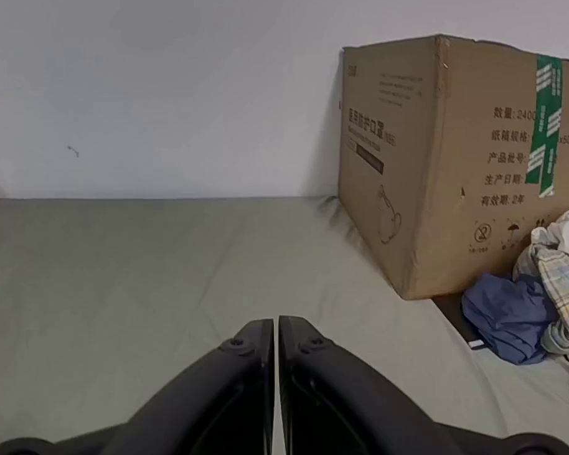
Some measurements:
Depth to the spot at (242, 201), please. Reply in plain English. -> Along the camera's viewing axis, the spot at (242, 201) is 1.139 m out.
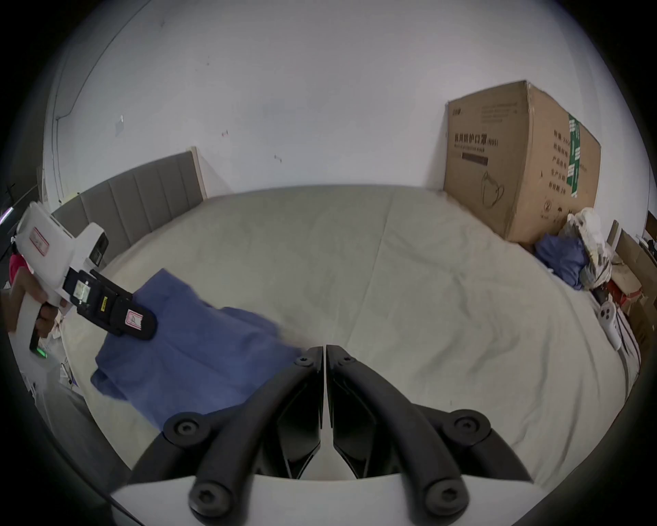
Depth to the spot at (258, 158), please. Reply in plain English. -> Along the camera's viewing axis, the spot at (258, 158) is 0.987 m out.
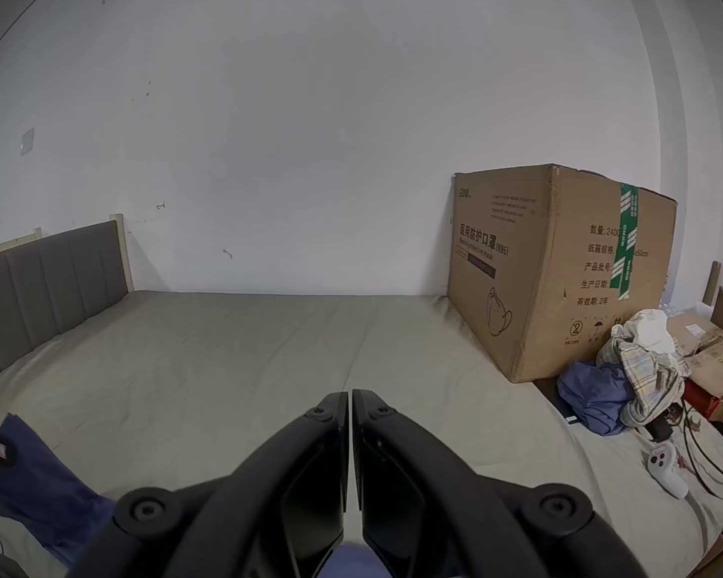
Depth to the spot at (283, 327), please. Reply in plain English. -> Along the camera's viewing axis, the spot at (283, 327) is 0.865 m out.
